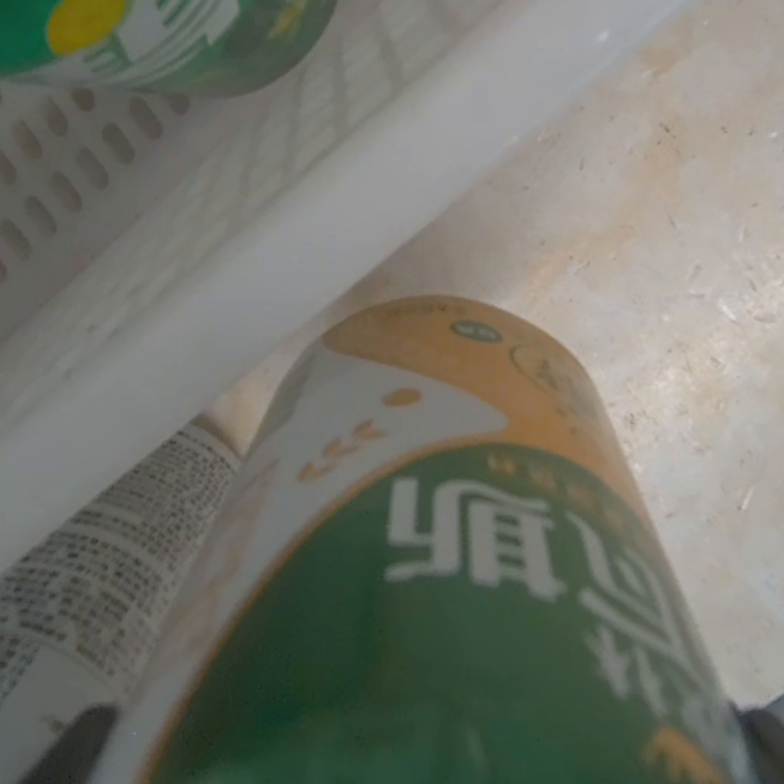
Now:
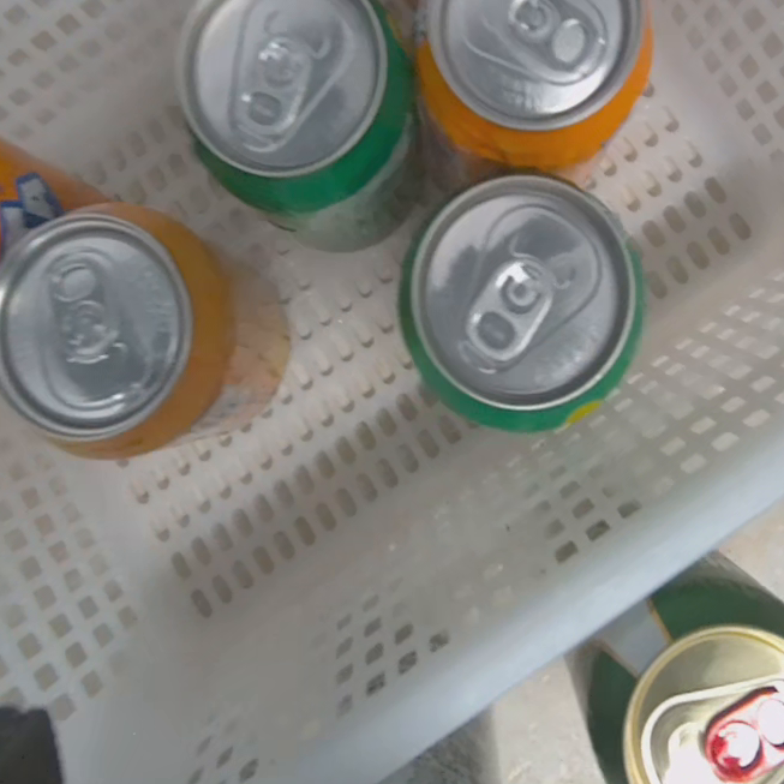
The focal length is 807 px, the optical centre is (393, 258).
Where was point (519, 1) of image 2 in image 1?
out of view
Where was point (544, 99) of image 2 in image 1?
out of view
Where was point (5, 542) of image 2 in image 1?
out of view
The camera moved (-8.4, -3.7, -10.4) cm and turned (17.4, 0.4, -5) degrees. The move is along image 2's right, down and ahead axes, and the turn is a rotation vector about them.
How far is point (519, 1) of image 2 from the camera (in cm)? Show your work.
Match in image 1: out of view, so can't triangulate
Estimated depth ≈ 20.1 cm
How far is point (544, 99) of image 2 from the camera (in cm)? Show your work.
Match in image 1: out of view, so can't triangulate
Estimated depth ≈ 20.0 cm
